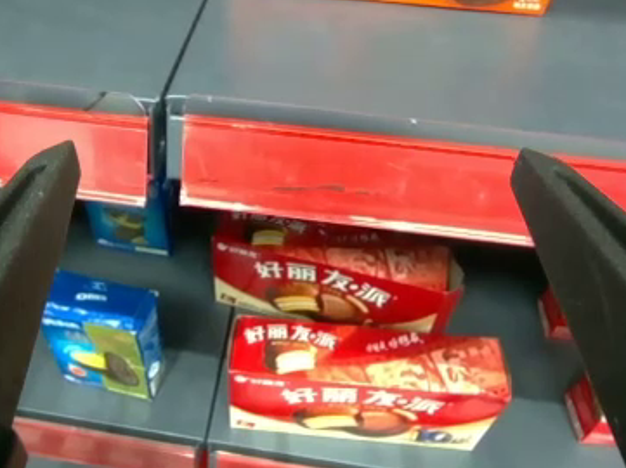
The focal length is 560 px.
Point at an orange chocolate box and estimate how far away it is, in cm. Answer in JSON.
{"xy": [352, 382], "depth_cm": 42.8}
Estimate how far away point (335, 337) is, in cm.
44.6
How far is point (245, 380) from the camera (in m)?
0.443
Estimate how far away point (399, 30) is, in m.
0.256
